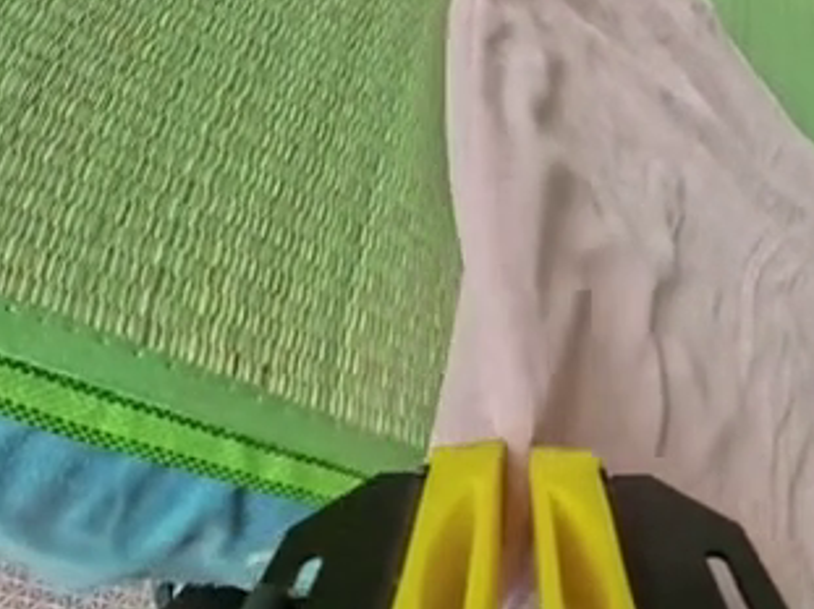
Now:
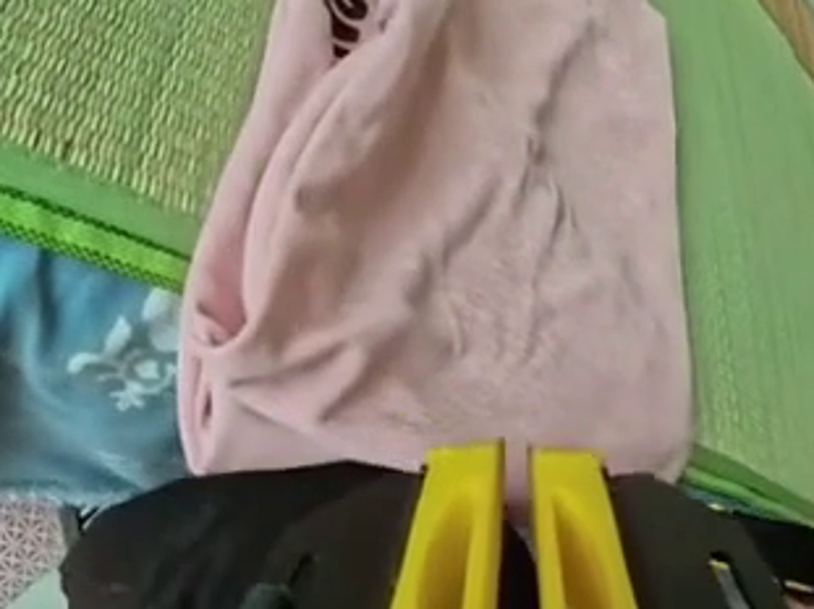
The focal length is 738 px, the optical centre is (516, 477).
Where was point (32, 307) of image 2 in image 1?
[222, 522]
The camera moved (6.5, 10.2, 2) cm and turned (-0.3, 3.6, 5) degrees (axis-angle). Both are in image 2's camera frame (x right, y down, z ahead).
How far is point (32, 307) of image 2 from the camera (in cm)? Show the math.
In image 1: (222, 522)
Lens distortion: too large to triangulate
Estimated depth ≈ 26.8 cm
